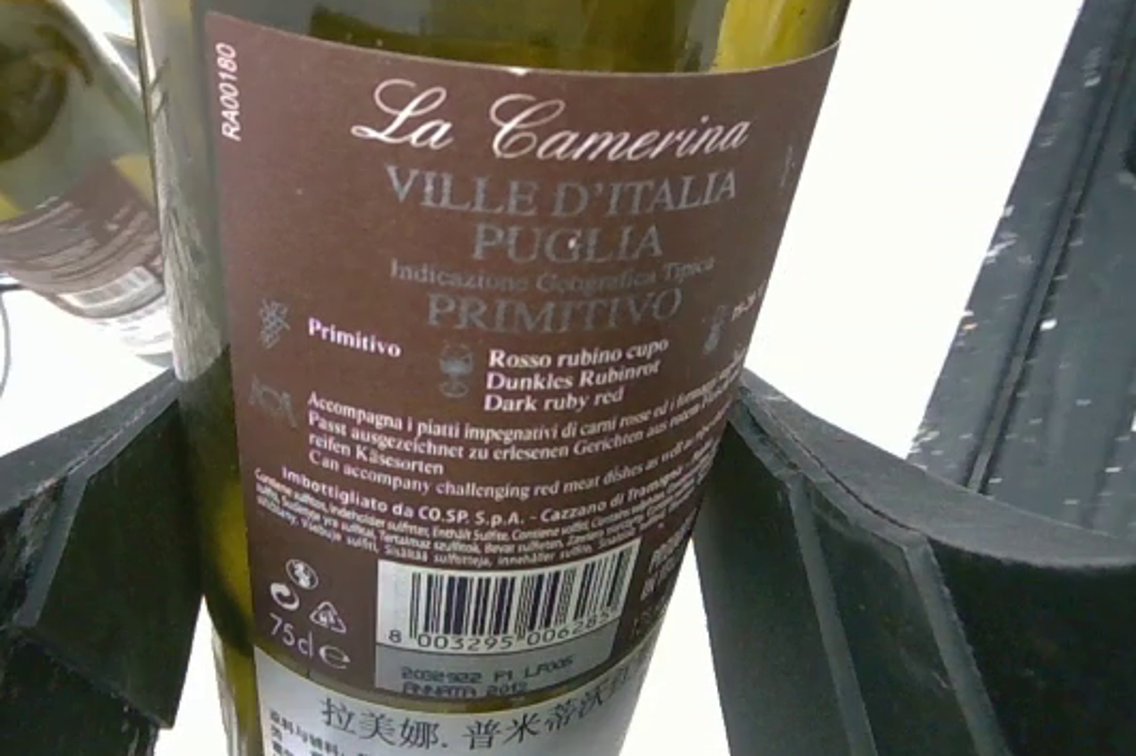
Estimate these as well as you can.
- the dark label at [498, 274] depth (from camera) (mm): 67
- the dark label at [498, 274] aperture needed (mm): 51
